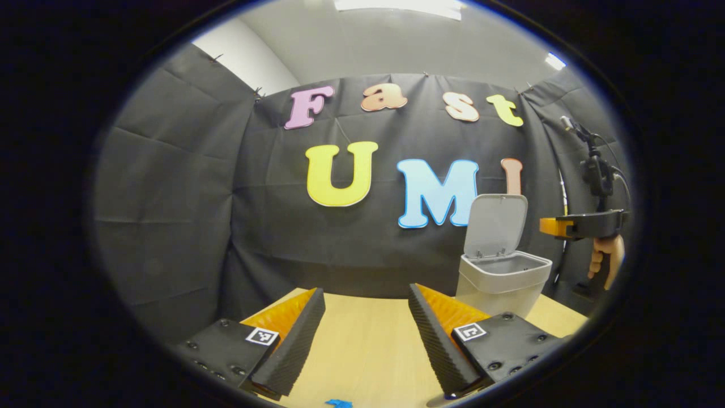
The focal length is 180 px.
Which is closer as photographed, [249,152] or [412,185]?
[412,185]

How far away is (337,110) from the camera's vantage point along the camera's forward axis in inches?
33.97

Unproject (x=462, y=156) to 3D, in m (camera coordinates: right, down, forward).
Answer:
(0.490, -0.295, 0.750)

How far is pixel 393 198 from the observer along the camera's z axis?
2.549ft

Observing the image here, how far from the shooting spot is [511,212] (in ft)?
1.48

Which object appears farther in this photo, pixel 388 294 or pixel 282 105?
pixel 282 105

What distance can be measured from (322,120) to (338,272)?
2.938 feet

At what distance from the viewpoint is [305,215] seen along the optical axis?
2.720 feet

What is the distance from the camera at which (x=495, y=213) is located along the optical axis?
0.46 metres

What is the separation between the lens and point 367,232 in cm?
78.2

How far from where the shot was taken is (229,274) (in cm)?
87.0

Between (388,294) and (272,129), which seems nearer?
(388,294)

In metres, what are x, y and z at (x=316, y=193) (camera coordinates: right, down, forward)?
(-0.212, -0.085, 0.826)

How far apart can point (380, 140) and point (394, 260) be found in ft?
2.08

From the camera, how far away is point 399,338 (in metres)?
0.43

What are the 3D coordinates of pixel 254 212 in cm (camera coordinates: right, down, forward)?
(-59.0, 2.0, 87.8)

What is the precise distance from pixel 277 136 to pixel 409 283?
3.713 feet

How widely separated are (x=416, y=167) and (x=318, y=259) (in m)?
0.66

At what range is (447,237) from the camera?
730 mm

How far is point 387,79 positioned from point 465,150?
681 mm

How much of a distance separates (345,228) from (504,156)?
94.0 centimetres
